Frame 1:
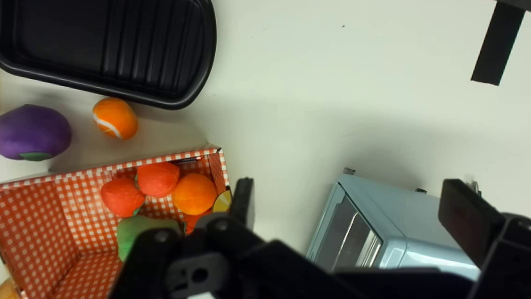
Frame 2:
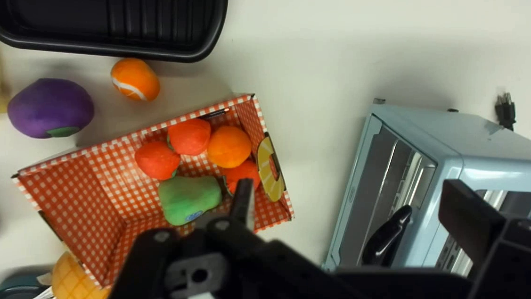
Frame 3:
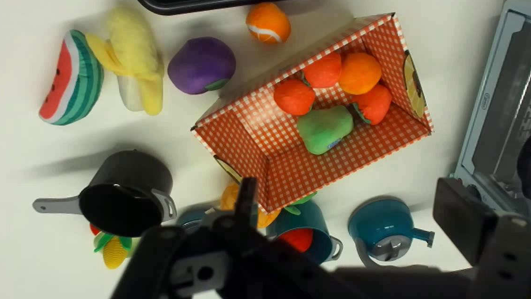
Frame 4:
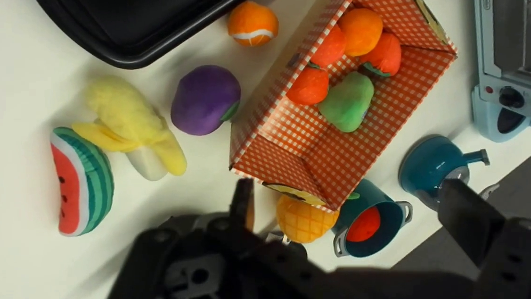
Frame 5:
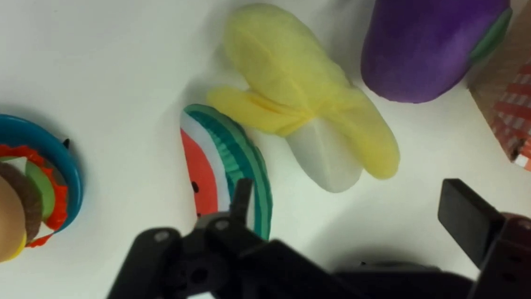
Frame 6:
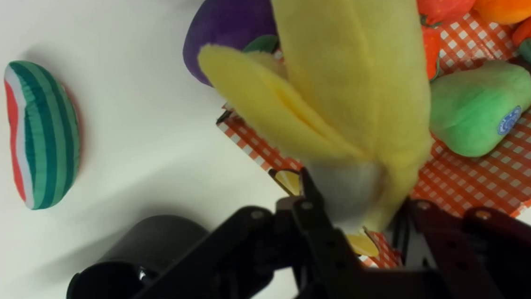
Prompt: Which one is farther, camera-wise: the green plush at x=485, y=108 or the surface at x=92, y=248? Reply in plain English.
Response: Of the green plush at x=485, y=108 and the surface at x=92, y=248, the one farther from the camera is the surface at x=92, y=248.

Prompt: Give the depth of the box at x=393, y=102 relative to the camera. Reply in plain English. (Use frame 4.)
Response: The range from the camera to the box at x=393, y=102 is 459 millimeters.

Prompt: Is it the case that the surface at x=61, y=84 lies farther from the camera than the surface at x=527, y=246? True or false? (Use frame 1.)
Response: true

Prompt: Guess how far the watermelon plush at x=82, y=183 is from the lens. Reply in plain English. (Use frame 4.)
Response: From the lens, the watermelon plush at x=82, y=183 is about 375 millimeters away.

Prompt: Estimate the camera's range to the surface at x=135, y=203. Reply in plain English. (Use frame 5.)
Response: The distance from the camera to the surface at x=135, y=203 comes out to 275 millimeters.

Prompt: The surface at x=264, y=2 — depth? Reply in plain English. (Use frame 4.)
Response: From where the picture was taken, the surface at x=264, y=2 is about 405 millimeters away.

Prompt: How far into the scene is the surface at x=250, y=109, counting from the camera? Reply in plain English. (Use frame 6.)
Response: The surface at x=250, y=109 sits 131 millimeters from the camera.

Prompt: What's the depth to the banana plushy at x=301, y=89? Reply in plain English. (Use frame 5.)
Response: The distance from the camera to the banana plushy at x=301, y=89 is 187 millimeters.

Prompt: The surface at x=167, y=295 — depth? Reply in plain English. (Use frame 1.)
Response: From the lens, the surface at x=167, y=295 is about 98 millimeters away.

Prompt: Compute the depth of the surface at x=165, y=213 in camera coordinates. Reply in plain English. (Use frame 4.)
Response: The camera is separated from the surface at x=165, y=213 by 487 millimeters.

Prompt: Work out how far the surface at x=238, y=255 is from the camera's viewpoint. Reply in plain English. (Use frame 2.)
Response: The depth of the surface at x=238, y=255 is 98 millimeters.

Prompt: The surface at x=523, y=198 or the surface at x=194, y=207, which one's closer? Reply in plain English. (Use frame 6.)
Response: Between the surface at x=523, y=198 and the surface at x=194, y=207, the nearer to the camera turns out to be the surface at x=523, y=198.

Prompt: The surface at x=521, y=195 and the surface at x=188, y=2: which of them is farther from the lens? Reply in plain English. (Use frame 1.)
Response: Comparing the surface at x=188, y=2 and the surface at x=521, y=195, the more distant object is the surface at x=521, y=195.

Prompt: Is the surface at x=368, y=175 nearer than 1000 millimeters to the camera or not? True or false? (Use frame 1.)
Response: true

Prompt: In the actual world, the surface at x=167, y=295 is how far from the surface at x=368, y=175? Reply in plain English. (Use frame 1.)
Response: The distance of the surface at x=167, y=295 from the surface at x=368, y=175 is about 486 millimeters.

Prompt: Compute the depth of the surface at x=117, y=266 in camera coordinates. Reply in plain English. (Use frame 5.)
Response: The camera sees the surface at x=117, y=266 at a depth of 297 millimeters.

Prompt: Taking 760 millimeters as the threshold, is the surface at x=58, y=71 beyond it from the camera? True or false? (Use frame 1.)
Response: false

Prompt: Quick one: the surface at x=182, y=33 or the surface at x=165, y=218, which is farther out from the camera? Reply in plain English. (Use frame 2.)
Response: For the surface at x=165, y=218 versus the surface at x=182, y=33, the deeper object is the surface at x=165, y=218.

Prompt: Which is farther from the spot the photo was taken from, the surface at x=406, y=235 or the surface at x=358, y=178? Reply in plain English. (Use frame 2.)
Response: Depth comparison of the surface at x=406, y=235 and the surface at x=358, y=178: the farther is the surface at x=358, y=178.

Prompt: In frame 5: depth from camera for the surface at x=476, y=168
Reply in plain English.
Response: The distance between the lens and the surface at x=476, y=168 is 260 millimeters.

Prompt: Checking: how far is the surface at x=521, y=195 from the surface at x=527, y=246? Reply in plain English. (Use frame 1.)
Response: In the real scene, the surface at x=521, y=195 and the surface at x=527, y=246 are separated by 622 millimeters, point to point.

